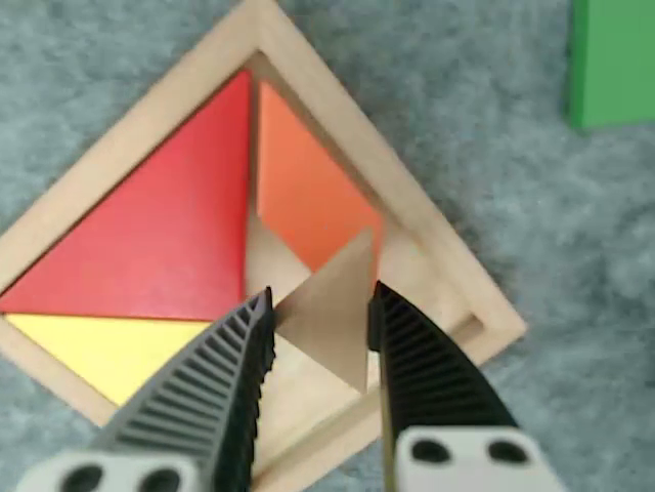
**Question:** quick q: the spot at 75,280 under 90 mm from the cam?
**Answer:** no

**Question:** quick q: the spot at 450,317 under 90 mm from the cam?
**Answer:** no

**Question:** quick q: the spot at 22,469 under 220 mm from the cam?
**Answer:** yes

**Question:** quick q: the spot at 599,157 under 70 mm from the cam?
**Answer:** no

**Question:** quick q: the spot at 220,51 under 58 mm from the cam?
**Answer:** no

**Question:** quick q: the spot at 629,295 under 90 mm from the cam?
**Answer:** no

